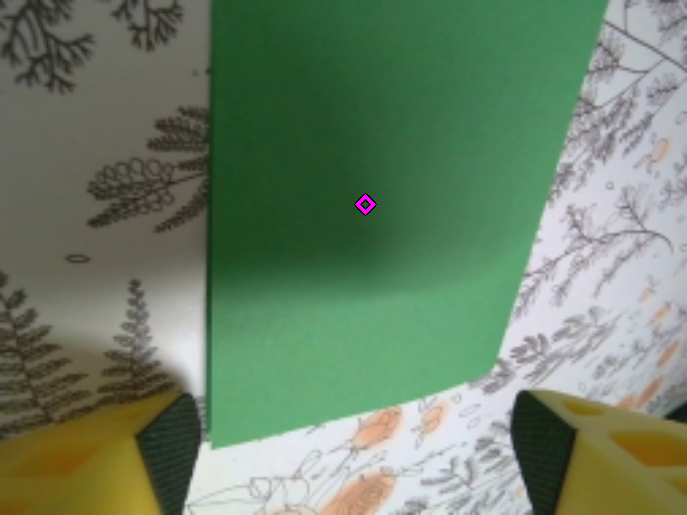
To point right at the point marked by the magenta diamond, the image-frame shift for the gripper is up.
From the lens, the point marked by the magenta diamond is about 9.6 centimeters away.
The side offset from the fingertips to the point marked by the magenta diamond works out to 0.2 centimeters right.
